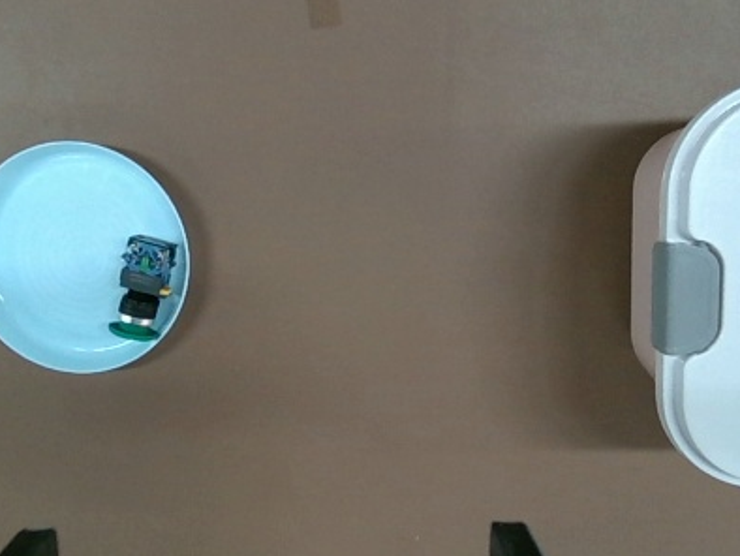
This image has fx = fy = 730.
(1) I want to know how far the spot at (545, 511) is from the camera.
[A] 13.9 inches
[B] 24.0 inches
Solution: B
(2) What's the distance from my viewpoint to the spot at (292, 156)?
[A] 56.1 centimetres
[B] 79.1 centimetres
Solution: A
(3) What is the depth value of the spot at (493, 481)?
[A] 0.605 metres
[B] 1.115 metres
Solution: A
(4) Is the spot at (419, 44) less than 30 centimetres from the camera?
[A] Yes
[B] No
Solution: B
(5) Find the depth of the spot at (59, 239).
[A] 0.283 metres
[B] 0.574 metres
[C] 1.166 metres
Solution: B
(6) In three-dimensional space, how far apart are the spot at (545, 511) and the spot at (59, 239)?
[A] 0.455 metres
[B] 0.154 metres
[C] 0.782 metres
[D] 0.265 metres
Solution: A
